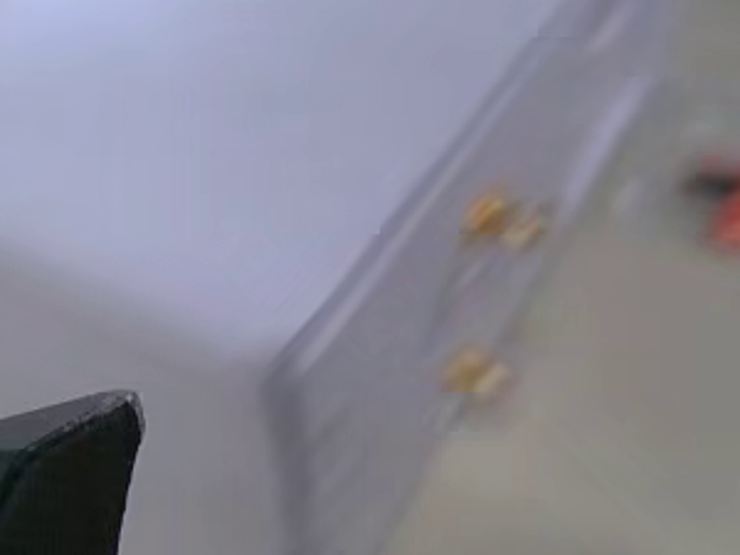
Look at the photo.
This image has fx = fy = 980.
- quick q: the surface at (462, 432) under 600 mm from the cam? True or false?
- true
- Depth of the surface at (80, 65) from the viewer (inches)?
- 9.0 in
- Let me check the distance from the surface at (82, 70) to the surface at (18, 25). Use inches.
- 1.0 in
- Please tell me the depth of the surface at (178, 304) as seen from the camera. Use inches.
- 6.9 in
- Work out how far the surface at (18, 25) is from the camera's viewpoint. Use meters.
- 0.238 m
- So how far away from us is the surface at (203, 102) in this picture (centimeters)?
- 21.9 cm
